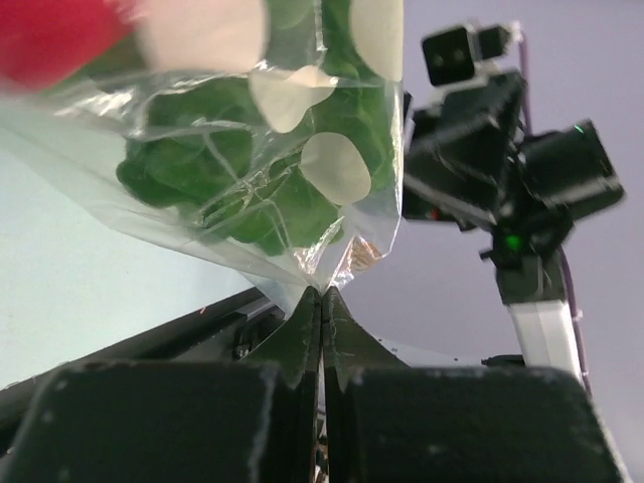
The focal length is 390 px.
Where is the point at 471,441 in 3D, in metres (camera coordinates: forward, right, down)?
(0.029, 0.012, 0.015)

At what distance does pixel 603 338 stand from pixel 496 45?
2.092ft

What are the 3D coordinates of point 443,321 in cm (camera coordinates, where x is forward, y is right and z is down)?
(82.8, 26.8, 17.1)

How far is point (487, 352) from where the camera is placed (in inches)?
31.20

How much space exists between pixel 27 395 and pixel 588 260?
807 millimetres

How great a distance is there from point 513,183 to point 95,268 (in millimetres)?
317

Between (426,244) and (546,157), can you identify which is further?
(426,244)

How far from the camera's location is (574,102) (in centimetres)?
76.2

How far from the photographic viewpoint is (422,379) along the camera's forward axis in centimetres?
3.3

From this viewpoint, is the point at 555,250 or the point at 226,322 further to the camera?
the point at 226,322

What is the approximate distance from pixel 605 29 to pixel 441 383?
99.4cm

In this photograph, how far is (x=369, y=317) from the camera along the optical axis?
2.911 feet

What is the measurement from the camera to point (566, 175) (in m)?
0.295

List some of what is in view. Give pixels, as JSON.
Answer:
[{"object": "lettuce", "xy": [242, 192]}]

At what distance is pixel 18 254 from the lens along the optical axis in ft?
0.637

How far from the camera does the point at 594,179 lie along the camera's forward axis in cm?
28.7

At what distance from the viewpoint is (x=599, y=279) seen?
686 millimetres

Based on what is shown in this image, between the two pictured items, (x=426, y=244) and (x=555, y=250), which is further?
(x=426, y=244)
